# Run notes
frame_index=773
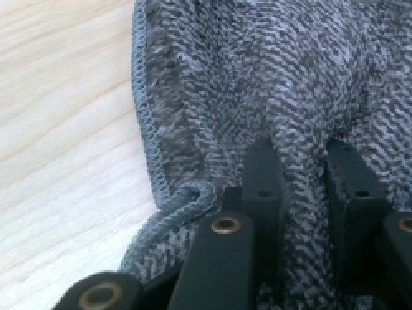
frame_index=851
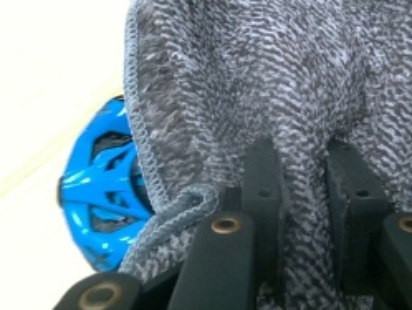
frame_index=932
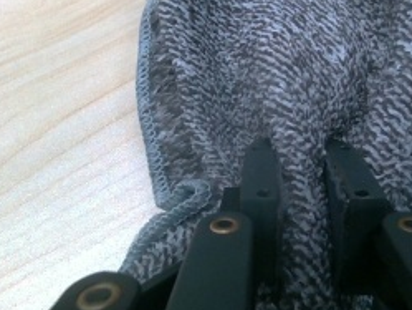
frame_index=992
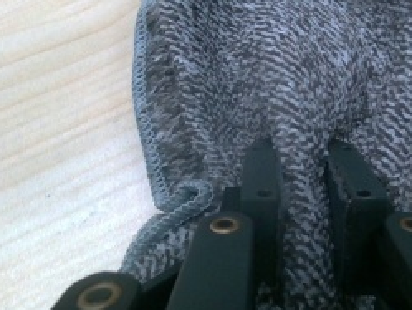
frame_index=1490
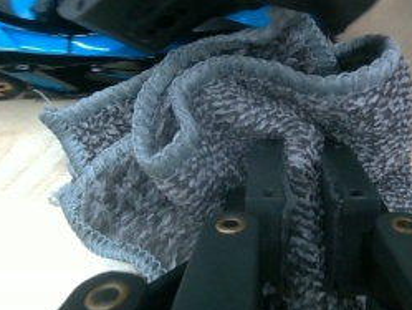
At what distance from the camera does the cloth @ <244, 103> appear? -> around 8.6 cm
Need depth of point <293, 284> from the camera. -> around 7.6 cm
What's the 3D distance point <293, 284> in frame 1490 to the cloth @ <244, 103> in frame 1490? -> around 4.2 cm
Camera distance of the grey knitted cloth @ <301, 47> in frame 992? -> around 9.2 cm
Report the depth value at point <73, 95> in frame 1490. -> around 12.9 cm
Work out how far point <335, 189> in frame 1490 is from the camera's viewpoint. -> around 7.0 cm
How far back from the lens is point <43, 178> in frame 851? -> around 16.6 cm
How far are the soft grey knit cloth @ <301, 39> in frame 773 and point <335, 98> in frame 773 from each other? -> around 1.9 cm
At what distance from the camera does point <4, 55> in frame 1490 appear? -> around 11.1 cm
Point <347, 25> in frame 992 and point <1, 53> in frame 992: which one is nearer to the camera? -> point <347, 25> in frame 992
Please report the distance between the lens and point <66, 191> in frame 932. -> around 13.7 cm
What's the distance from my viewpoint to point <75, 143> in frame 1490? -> around 9.8 cm
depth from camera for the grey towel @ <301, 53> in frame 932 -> around 9.3 cm
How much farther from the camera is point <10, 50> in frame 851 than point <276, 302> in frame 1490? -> 11.0 cm
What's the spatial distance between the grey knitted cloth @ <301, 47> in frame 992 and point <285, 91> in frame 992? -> around 1.4 cm
